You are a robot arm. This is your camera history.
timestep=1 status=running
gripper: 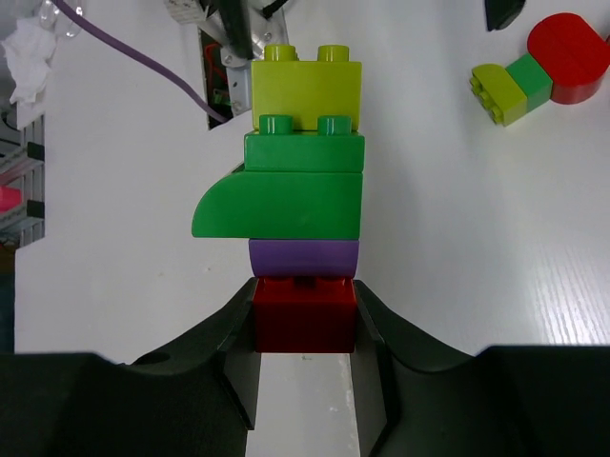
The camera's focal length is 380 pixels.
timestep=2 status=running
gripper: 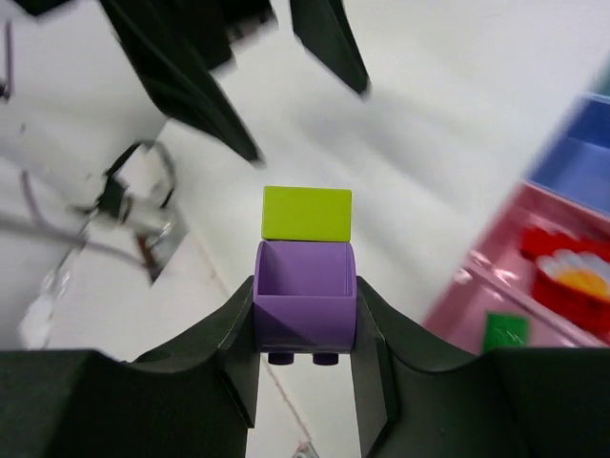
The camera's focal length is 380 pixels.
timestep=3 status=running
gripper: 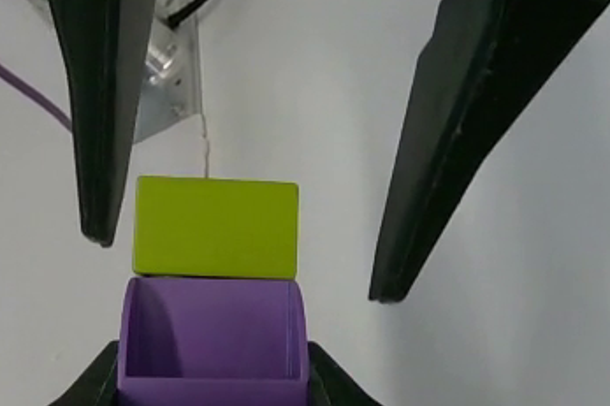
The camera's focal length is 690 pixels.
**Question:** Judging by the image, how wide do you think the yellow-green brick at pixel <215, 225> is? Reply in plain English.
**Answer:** That'd be about 1.9 cm.

